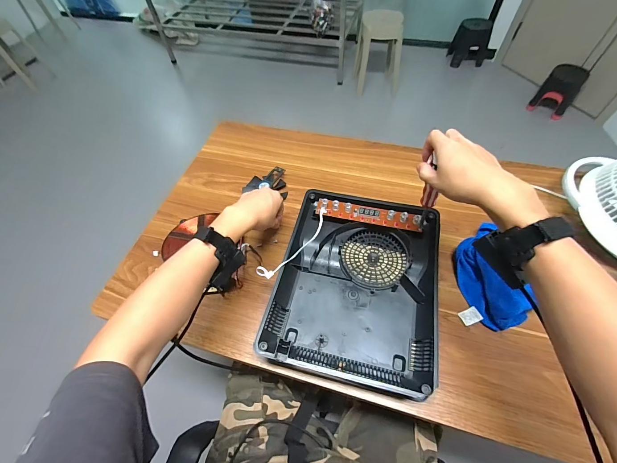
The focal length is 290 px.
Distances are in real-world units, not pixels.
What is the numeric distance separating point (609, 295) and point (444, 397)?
0.943 feet

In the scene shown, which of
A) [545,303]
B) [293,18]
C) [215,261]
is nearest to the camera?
[545,303]

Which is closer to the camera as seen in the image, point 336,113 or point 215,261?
point 215,261

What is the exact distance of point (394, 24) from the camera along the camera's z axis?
74.68 inches

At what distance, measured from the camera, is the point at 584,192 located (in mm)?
588

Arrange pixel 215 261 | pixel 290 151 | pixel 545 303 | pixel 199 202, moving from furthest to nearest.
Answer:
pixel 290 151, pixel 199 202, pixel 215 261, pixel 545 303

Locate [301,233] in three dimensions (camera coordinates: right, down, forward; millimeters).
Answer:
(-15, 4, 585)

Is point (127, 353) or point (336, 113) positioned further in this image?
point (336, 113)

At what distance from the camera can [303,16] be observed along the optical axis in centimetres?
219.8

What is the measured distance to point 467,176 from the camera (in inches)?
13.40

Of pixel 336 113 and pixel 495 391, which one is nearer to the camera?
pixel 495 391

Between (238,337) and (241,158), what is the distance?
0.457m

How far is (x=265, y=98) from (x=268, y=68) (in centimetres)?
23.7

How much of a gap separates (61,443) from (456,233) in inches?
25.84

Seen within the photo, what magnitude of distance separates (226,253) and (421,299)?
33.9 centimetres

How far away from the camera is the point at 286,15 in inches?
89.17

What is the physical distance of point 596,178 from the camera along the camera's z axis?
0.591 meters

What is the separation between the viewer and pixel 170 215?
2.235 feet

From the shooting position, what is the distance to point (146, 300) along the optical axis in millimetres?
336

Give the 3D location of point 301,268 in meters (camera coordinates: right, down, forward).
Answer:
(-0.013, 0.071, 0.552)

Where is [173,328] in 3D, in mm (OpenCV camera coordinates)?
(-169, 121, 362)

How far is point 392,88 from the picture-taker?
2234 mm

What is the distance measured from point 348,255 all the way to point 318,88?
2202 mm
